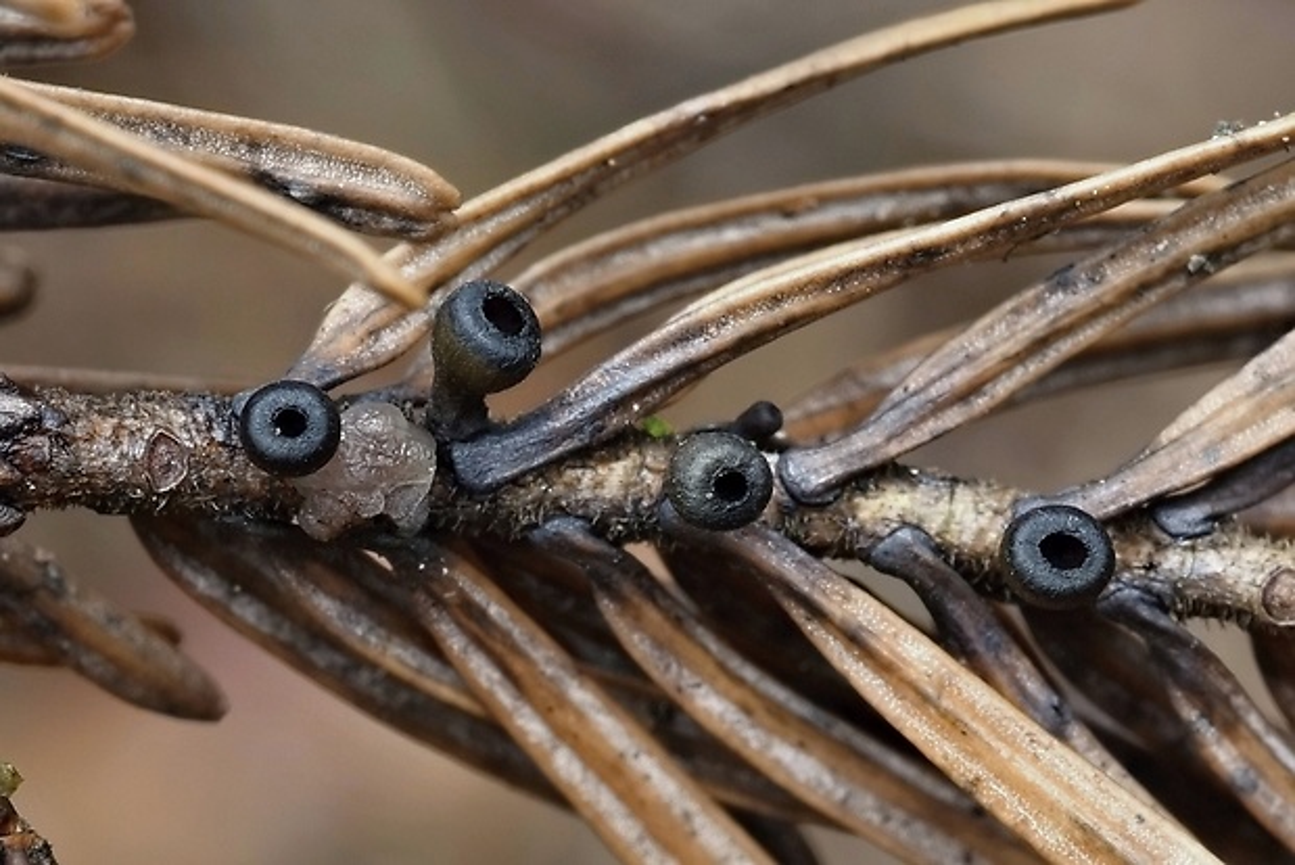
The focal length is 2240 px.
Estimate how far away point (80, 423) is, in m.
0.050
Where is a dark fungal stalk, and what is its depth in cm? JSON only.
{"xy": [479, 354], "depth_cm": 4.8}
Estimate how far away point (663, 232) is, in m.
0.057
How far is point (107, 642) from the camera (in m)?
0.055
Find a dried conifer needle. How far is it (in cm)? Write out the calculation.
Position in the image: (276, 161)
Edge pixels: (13, 82), (456, 203)
Size in pixels = √((456 − 13)² + (203 − 82)²) = 459 px
Real size ≈ 1.0 cm
Depth = focal length × real size ÷ size in pixels = 2240 × 1.0 ÷ 459 = 4.9 cm
